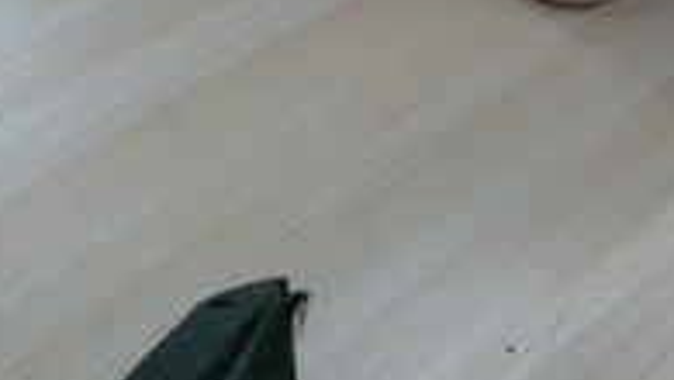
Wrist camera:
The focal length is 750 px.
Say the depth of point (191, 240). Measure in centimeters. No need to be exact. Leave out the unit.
18
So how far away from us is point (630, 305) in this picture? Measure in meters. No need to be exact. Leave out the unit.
0.15
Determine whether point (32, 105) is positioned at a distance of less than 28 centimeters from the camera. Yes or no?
Yes.
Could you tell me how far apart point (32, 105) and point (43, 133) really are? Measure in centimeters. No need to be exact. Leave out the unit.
1
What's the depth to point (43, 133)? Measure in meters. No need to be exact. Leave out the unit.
0.20
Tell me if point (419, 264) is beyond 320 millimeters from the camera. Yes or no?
No.
